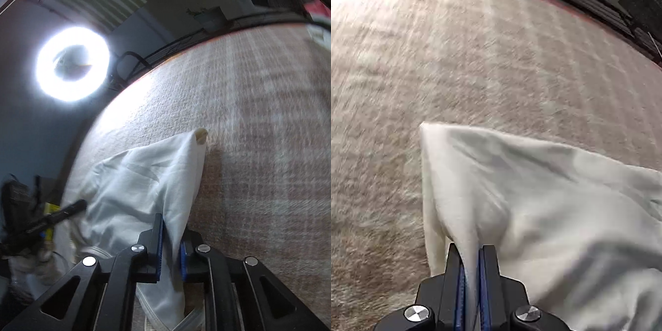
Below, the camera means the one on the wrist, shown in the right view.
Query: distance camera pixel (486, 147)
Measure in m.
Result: Depth: 0.174 m.
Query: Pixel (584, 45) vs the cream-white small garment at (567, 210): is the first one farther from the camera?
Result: Yep.
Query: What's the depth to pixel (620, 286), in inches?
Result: Estimated at 6.5 in.
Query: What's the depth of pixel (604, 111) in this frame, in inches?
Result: It's roughly 11.2 in from the lens.
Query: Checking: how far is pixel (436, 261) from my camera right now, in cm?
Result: I'd estimate 13.0 cm.
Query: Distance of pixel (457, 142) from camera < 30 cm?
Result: Yep.
